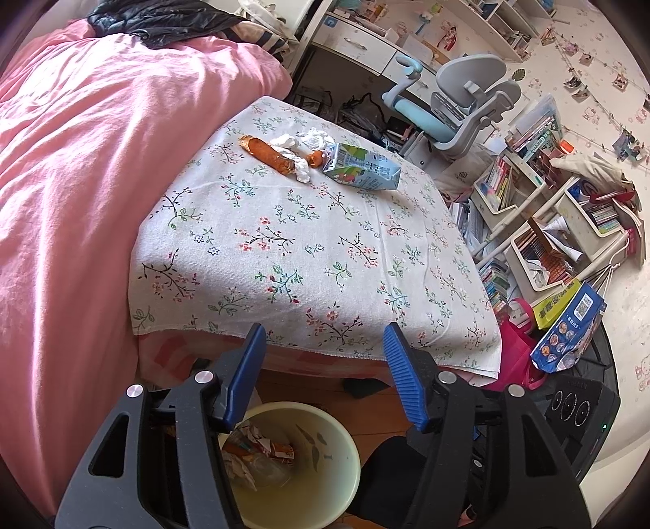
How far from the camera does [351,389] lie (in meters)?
0.601

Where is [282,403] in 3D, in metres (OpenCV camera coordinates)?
(-0.057, 0.190, 0.302)

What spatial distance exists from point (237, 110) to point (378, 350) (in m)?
0.449

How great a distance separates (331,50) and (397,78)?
1.248ft

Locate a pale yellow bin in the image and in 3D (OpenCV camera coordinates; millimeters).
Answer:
(354, 460), at (45, 288, 284)

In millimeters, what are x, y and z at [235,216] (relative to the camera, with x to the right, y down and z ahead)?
(-86, -47, 231)

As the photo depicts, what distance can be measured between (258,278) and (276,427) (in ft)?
1.370

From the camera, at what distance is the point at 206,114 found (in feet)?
0.958

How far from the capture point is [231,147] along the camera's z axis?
0.969 feet

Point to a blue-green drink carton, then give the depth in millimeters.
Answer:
[362, 167], 353 millimeters

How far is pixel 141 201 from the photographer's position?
7.08 inches

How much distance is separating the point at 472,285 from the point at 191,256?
0.411 meters

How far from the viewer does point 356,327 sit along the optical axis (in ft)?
0.770

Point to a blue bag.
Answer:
(569, 334)

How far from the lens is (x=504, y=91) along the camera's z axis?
620 mm

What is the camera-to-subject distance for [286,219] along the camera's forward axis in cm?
26.3

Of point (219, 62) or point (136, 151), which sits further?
point (219, 62)

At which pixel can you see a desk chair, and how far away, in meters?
(459, 106), 0.748 meters

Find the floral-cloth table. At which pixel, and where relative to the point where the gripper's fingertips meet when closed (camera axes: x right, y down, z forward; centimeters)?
(305, 252), offset (-1.8, -4.6, 11.6)

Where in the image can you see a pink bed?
(81, 163)

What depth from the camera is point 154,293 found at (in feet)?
0.596

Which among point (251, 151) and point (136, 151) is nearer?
point (136, 151)

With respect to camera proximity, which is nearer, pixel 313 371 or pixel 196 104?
pixel 196 104
